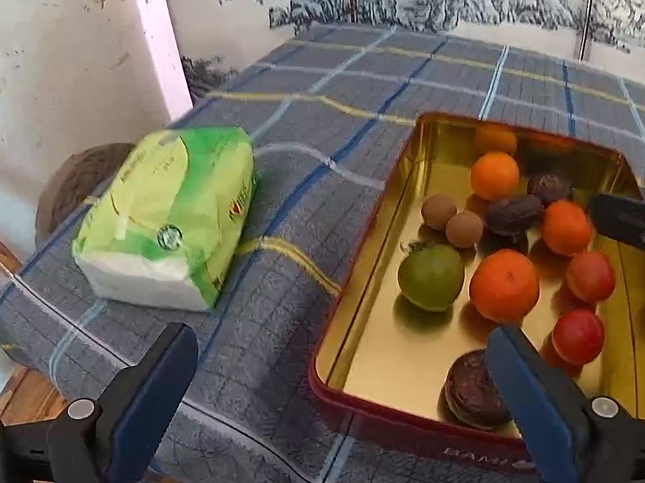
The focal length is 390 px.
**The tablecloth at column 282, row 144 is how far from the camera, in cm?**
34.3

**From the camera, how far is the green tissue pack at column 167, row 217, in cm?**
22.1

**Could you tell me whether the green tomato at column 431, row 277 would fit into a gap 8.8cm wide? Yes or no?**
yes

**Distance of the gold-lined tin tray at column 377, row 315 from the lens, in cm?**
22.1

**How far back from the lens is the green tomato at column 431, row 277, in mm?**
205

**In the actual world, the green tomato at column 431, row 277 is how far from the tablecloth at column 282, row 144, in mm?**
198

